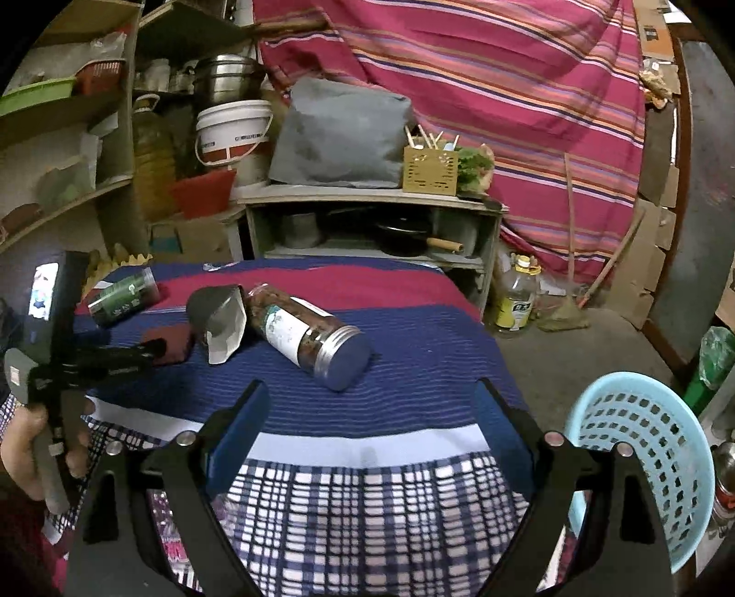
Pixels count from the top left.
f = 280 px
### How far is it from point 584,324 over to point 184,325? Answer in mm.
1527mm

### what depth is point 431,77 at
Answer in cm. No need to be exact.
80cm

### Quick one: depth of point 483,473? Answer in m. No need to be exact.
0.16m

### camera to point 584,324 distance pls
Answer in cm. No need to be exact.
110cm

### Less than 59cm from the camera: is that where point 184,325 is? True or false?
True

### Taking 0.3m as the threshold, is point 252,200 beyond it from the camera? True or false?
True

